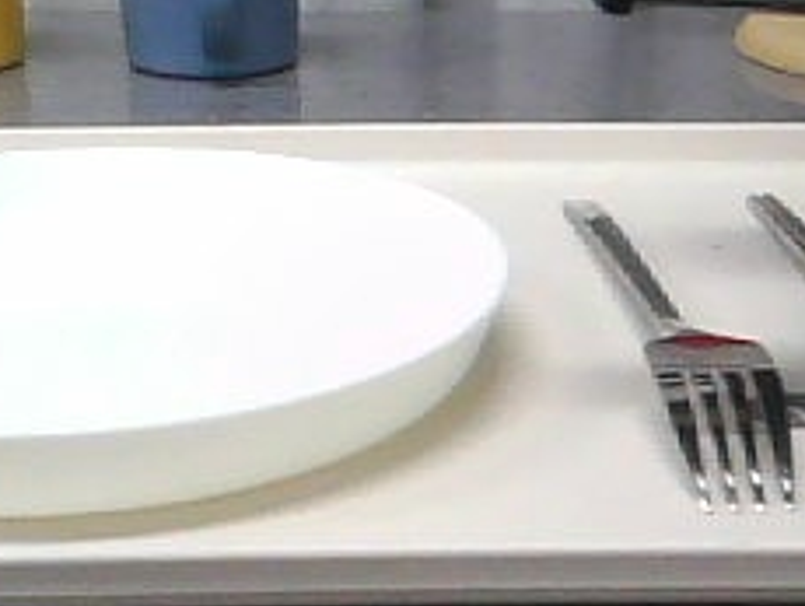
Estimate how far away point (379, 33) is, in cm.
77.5
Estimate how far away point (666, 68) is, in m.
0.81
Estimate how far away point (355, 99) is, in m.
0.79
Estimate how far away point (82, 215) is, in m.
0.44
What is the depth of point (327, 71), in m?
0.78
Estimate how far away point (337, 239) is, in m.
0.43
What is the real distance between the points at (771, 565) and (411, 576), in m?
0.06
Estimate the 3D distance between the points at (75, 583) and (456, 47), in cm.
62.3
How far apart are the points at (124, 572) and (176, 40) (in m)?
0.41
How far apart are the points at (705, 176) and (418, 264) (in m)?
0.13
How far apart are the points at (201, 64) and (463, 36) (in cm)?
23.6
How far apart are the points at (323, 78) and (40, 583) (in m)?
0.55
